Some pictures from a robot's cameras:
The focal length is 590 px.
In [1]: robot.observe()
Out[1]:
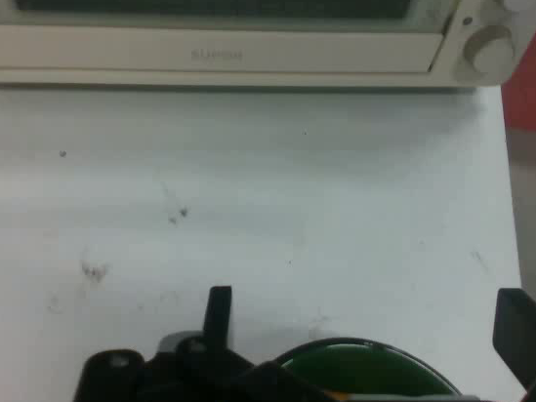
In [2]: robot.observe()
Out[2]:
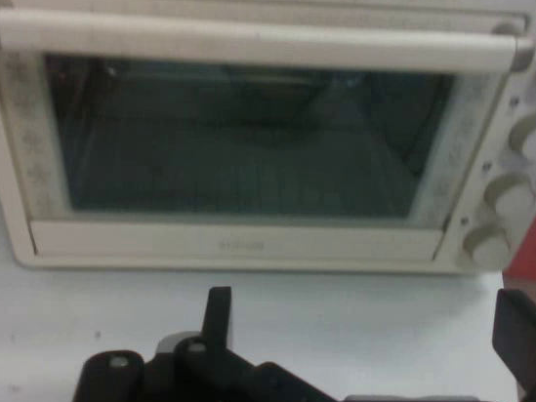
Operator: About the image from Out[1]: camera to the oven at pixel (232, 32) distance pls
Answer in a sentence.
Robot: I'd estimate 499mm.
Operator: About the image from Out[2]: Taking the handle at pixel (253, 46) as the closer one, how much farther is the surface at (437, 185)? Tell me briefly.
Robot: About 158mm.
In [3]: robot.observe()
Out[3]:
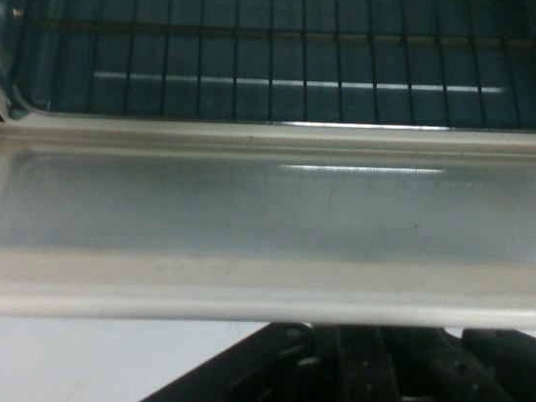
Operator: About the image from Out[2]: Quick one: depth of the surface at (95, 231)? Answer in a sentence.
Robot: That's 558mm.
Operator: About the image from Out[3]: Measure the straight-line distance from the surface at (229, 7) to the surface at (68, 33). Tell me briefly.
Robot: Best guess: 117mm.
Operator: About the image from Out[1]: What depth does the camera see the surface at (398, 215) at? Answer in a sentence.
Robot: I'd say 501mm.
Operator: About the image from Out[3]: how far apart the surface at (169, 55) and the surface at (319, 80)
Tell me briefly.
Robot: Just about 109mm.
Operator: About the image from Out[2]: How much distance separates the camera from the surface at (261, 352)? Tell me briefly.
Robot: About 553mm.
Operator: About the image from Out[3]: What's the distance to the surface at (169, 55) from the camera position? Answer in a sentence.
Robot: The depth is 422mm.
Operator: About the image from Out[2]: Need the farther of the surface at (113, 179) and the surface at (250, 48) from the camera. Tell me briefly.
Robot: Farther: the surface at (113, 179)
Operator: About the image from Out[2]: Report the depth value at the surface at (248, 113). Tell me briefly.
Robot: Estimated at 494mm.
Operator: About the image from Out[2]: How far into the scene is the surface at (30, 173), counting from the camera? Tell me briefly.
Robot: Maybe 511mm.
